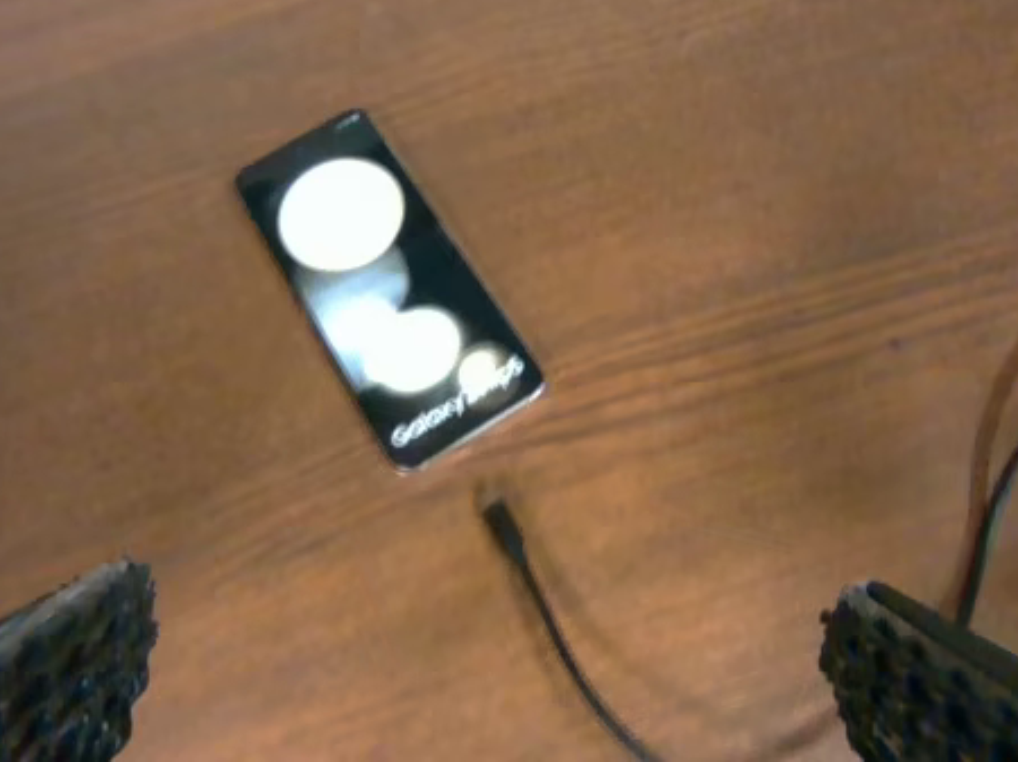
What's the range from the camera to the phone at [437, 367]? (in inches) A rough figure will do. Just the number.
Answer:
12
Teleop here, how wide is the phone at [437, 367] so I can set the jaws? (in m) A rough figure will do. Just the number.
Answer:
0.07
